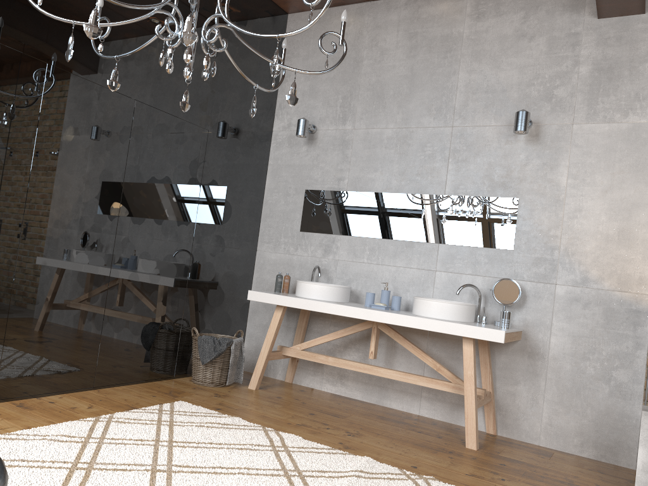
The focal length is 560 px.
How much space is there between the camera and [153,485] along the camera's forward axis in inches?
92.3

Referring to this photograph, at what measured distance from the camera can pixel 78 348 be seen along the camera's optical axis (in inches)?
144

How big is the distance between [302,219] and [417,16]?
1955mm

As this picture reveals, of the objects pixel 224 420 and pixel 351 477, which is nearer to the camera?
pixel 351 477

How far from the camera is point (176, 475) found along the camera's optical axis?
2.49 metres

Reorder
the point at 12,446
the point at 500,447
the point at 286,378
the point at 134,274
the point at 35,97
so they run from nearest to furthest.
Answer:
the point at 12,446, the point at 35,97, the point at 500,447, the point at 134,274, the point at 286,378

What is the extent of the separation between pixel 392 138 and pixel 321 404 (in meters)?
2.19

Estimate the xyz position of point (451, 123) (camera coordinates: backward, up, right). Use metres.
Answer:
(-4.38, 0.94, 0.99)

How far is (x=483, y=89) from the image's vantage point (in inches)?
169

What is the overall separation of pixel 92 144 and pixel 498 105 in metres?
2.89

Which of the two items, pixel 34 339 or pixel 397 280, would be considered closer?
pixel 34 339

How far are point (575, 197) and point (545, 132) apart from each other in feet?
1.72

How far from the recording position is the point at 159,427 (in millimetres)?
3139

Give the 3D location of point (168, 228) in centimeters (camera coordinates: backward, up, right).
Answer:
(-424, 11, -118)

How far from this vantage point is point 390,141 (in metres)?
4.63

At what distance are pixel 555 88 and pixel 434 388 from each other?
2.36 m

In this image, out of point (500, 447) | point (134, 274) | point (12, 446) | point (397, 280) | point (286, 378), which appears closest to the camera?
point (12, 446)

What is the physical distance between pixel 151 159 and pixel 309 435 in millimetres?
2206

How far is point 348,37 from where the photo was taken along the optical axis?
4.95 metres

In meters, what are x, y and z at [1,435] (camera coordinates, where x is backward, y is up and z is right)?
(-2.71, -0.93, -1.56)

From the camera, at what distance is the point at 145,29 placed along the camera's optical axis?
12.8 feet

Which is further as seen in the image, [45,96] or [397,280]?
[397,280]

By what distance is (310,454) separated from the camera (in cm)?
300
